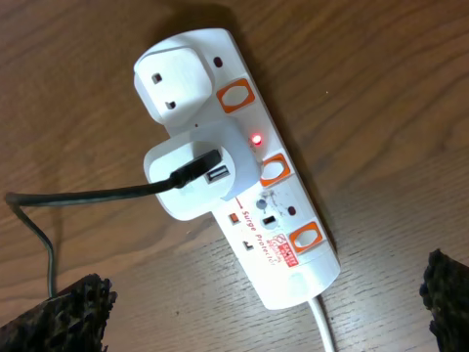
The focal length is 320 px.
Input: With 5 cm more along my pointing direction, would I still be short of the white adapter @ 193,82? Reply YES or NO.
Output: YES
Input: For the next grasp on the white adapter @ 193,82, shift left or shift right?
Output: left
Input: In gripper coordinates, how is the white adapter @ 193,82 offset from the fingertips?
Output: left 3.8 cm, up 4.1 cm, forward 13.1 cm
